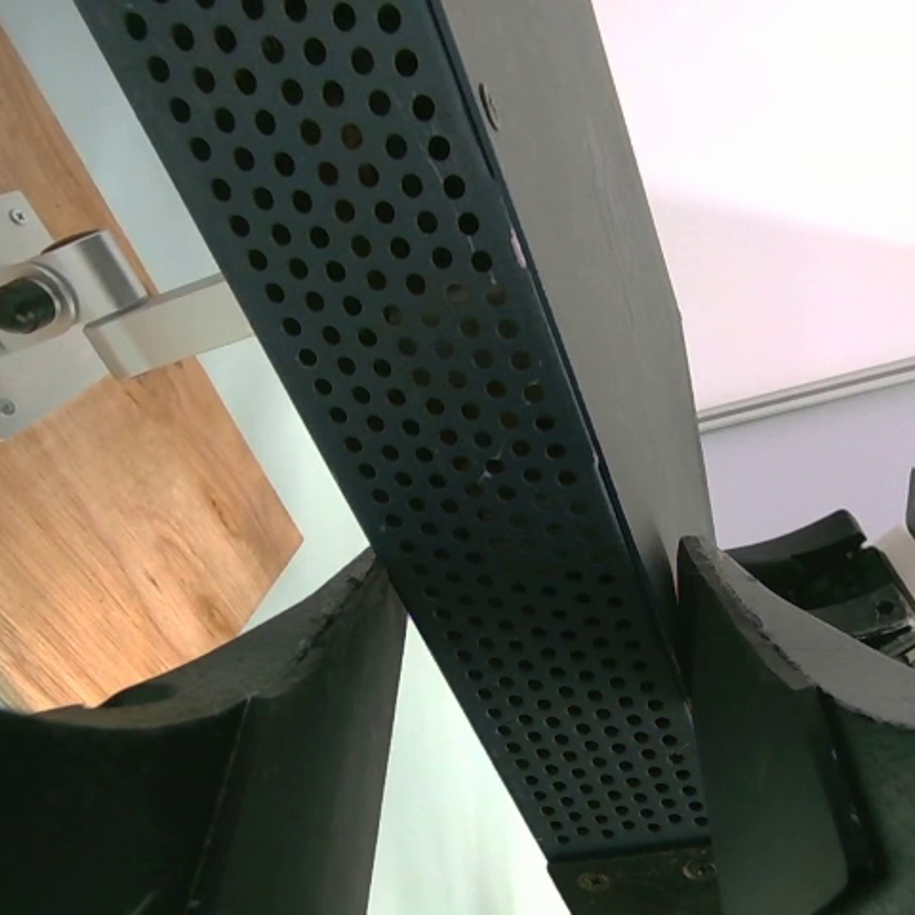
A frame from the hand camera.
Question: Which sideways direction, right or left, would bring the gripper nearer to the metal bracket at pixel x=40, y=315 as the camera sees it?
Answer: Left.

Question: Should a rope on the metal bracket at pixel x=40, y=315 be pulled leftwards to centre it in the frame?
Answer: No.

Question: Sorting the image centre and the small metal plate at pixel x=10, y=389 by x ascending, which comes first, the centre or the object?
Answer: The object.

